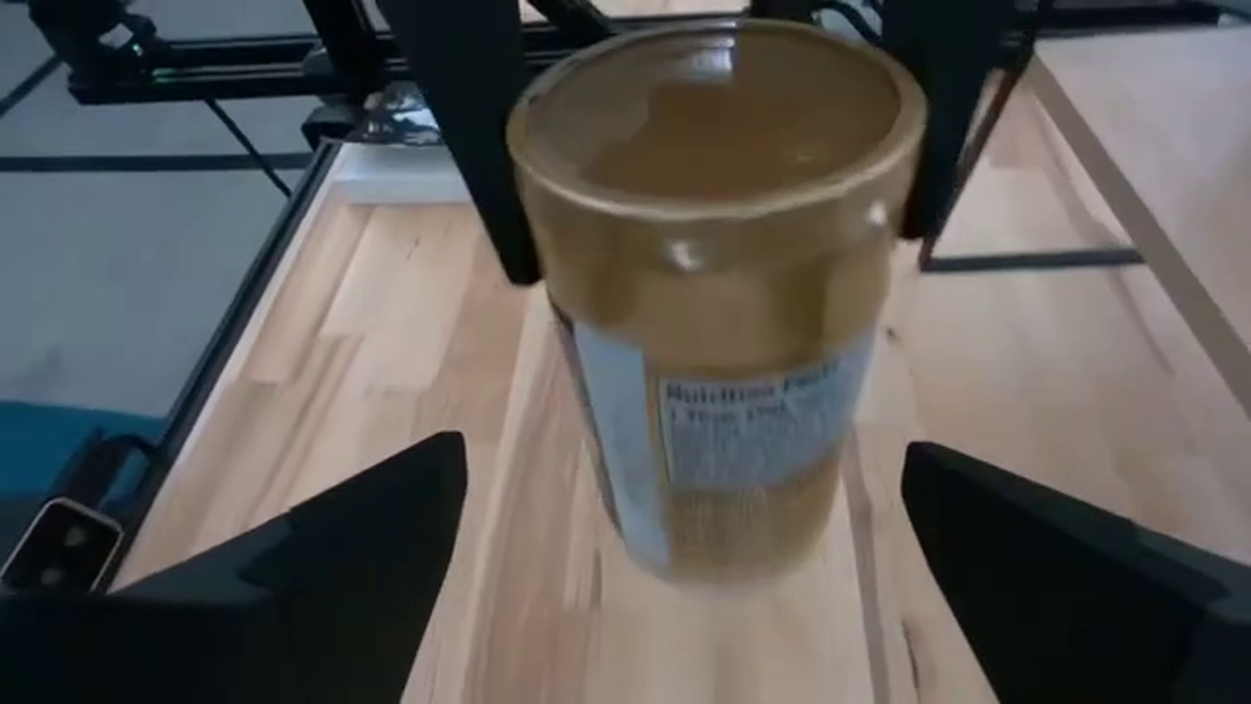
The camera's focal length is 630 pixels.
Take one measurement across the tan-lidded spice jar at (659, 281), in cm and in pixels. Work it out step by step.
Physical span ≈ 5.0 cm
Edge pixels: (539, 253), (872, 331)
Apparent span = √((872 - 539)² + (331 - 253)²) = 342 px
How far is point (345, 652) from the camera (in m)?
0.070
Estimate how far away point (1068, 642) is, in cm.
7.2
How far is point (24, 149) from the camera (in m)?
1.955
